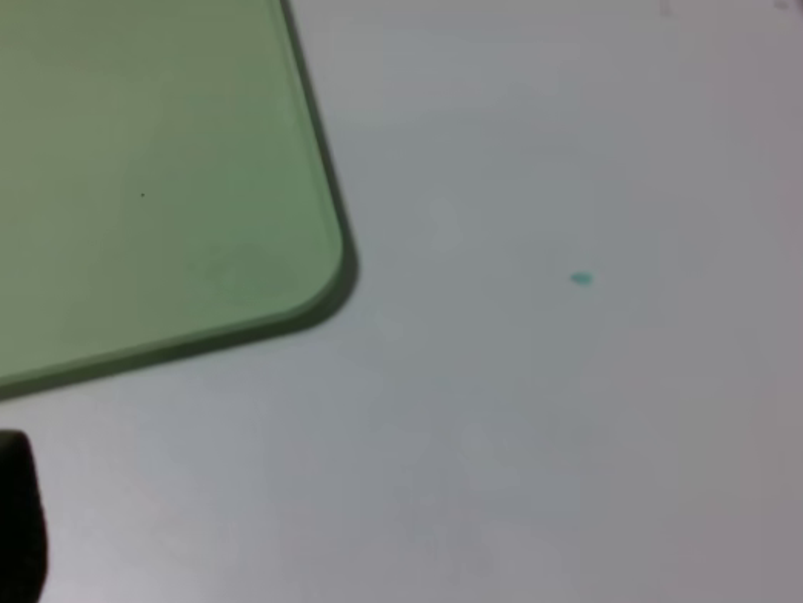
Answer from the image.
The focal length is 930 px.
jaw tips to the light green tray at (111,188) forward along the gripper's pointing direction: 0.320 metres
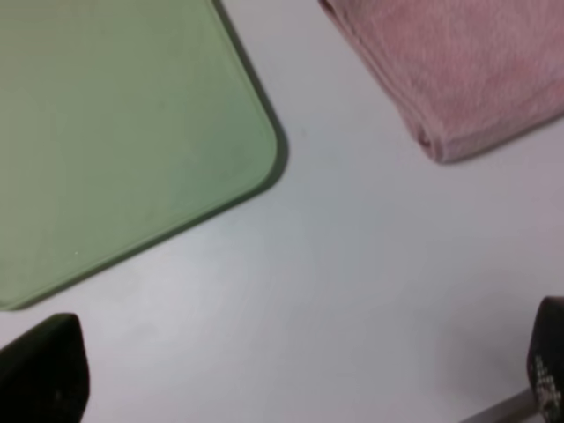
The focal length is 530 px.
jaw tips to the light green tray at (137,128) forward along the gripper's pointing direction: 0.305 metres
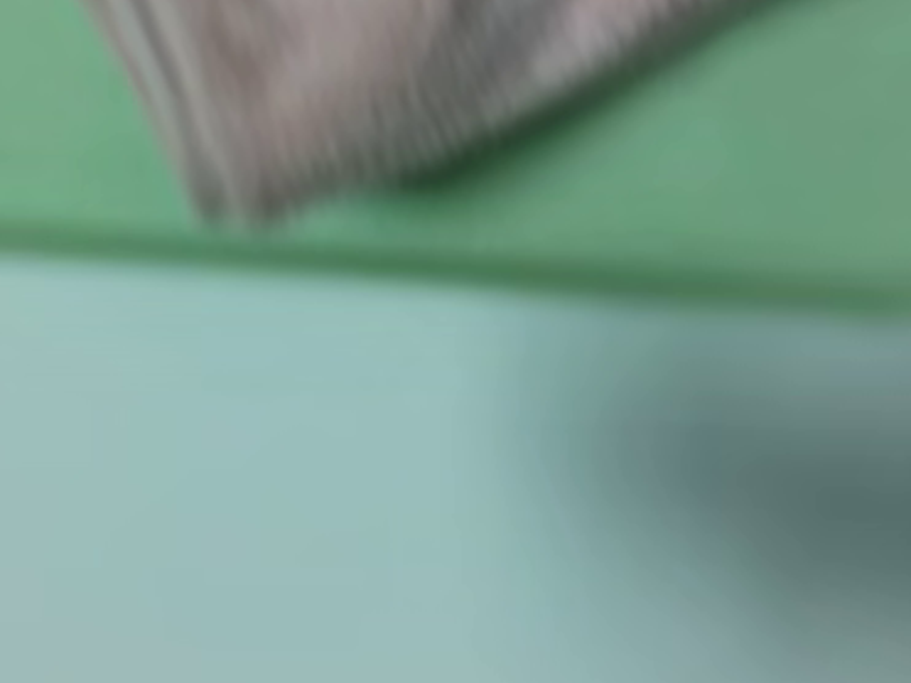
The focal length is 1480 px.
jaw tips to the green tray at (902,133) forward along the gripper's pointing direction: 0.155 metres
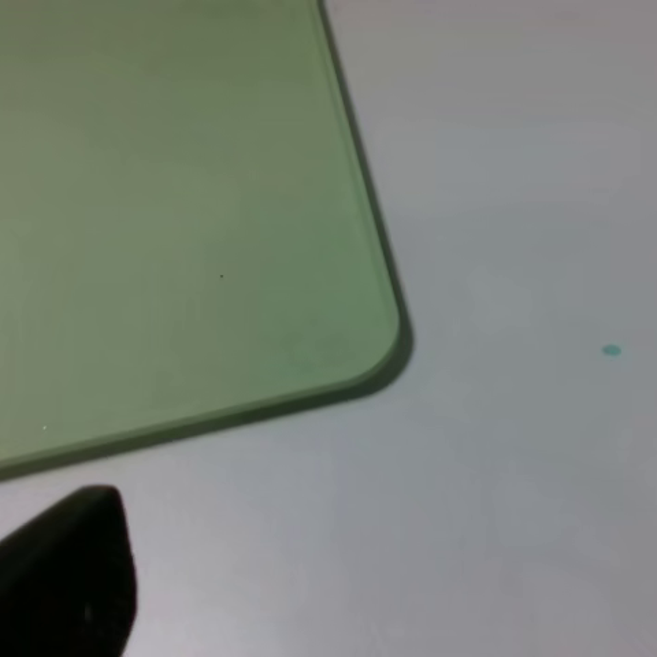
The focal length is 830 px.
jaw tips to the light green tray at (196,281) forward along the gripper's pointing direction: 0.315 metres
